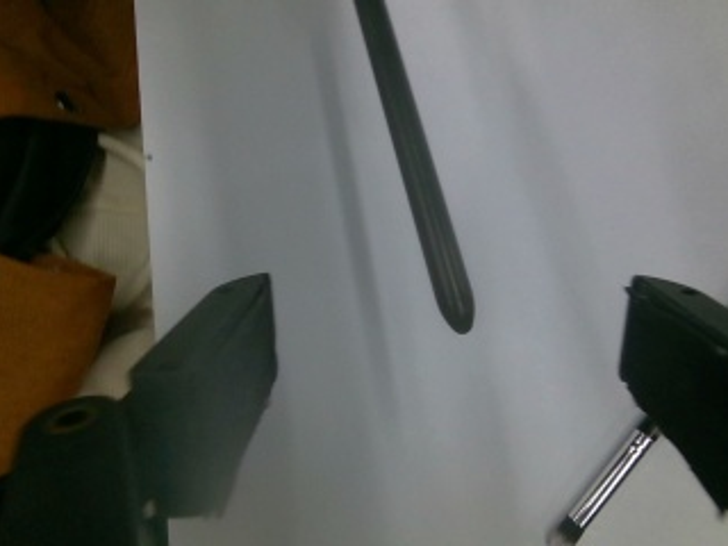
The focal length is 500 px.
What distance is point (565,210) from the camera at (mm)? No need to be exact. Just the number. 184
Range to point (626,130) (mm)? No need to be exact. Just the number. 183
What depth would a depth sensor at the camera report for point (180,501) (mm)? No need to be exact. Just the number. 69
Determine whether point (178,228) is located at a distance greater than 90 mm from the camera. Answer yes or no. Yes.
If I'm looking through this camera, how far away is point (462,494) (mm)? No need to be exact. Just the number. 182
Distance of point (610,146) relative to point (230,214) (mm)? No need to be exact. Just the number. 150
